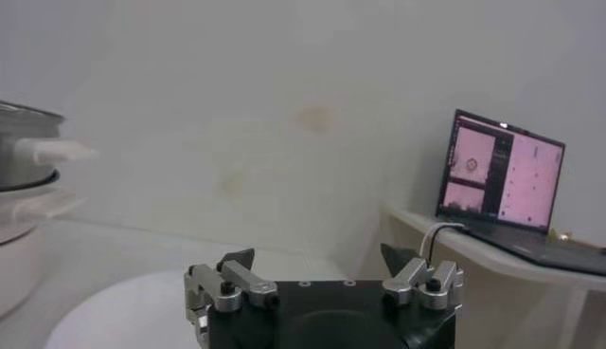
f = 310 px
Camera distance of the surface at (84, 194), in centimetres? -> approximately 64.7 cm
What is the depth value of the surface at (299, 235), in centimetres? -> approximately 78.4 cm
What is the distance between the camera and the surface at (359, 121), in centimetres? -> approximately 78.9 cm
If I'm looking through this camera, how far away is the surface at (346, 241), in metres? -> approximately 0.819 m
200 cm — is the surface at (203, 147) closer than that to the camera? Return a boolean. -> true
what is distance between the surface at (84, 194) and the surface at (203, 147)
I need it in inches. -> approximately 10.2 in
